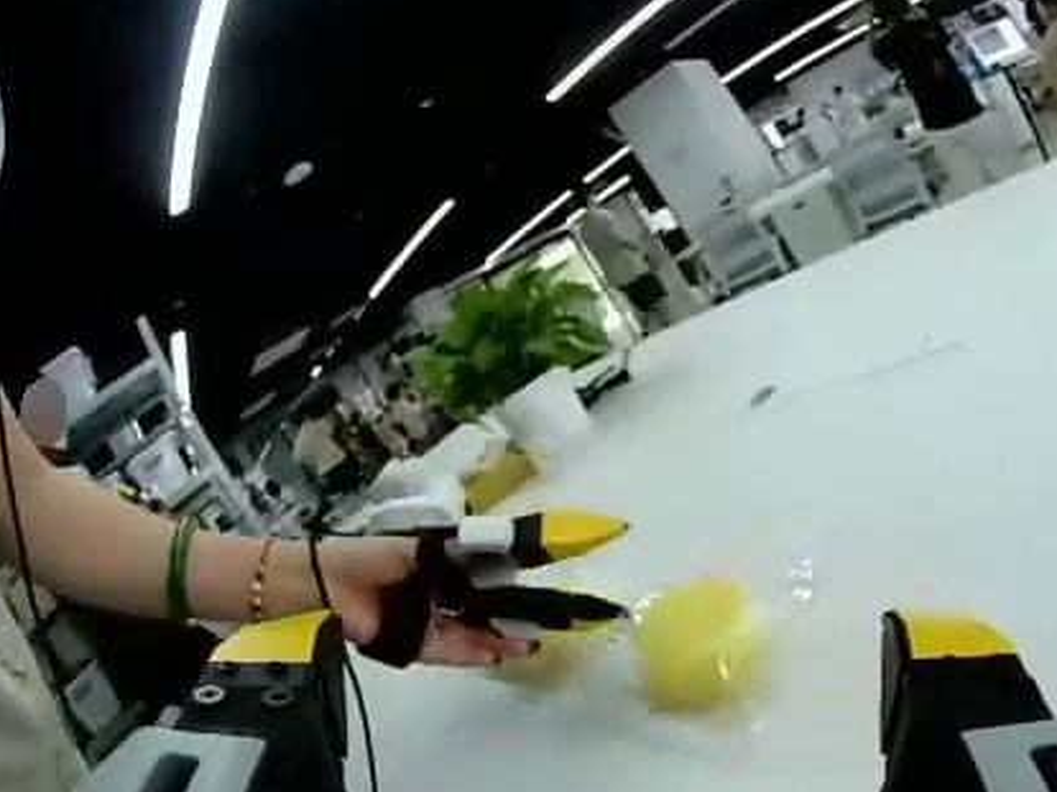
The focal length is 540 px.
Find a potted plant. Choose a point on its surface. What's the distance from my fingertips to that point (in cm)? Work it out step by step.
Where the fingertips would meet: pixel (655, 605), depth ~ 12.8 cm
Potted plant: pixel (511, 348), depth ~ 89.3 cm
Forward = object depth - fingertip depth = 89.3 - 12.8 = 76.5 cm
Right of the fingertips ~ -17.7 cm
Down from the fingertips ~ -11.7 cm
Straight-line distance = sqrt(forward**2 + right**2 + down**2) = sqrt(76.5**2 + (-17.7)**2 + (-11.7)**2) = 79.4 cm
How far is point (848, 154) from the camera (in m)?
2.82
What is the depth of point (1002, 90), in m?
2.31
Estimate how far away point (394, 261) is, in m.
5.07
